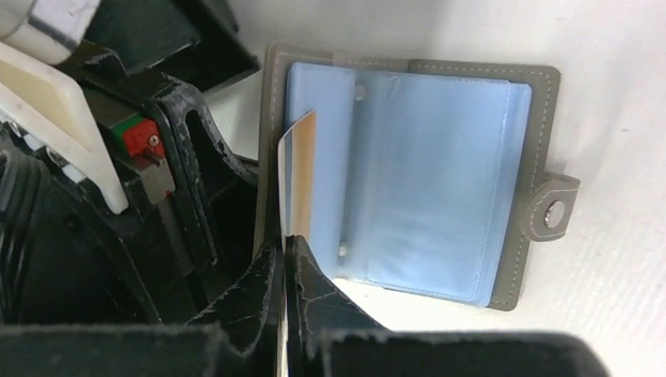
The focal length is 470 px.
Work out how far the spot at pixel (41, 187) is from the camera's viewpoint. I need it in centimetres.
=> Approximately 10.5 cm
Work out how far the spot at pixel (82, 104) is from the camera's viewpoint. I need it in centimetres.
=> Approximately 8.9 cm
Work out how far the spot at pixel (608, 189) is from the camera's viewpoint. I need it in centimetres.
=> Approximately 19.7 cm
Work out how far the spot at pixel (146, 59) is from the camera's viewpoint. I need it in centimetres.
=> Approximately 18.0 cm
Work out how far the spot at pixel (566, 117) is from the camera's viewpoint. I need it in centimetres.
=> Approximately 19.5 cm
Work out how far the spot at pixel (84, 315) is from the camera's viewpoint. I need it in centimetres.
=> Approximately 10.7 cm
